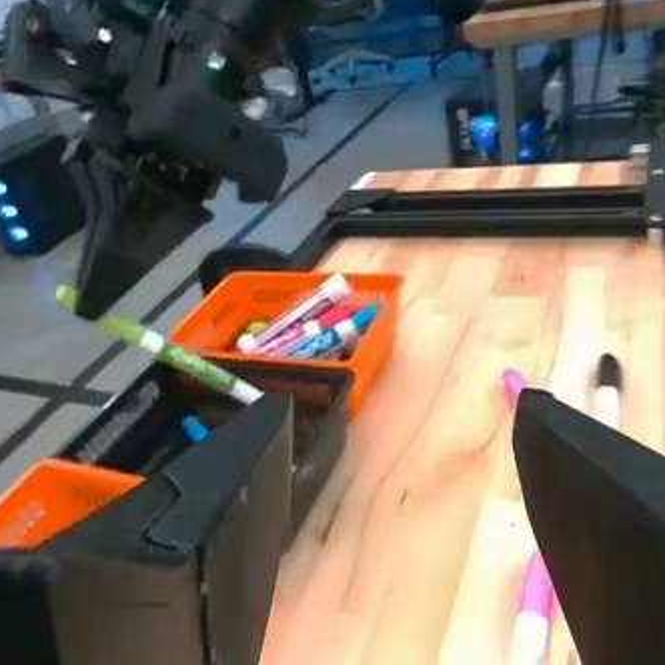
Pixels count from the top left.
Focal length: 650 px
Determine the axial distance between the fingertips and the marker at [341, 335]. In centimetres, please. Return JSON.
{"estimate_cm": 33}
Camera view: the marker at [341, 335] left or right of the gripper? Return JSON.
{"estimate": "left"}
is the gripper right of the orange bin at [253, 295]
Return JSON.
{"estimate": true}
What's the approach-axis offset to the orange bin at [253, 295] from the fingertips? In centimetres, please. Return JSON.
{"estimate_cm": 41}
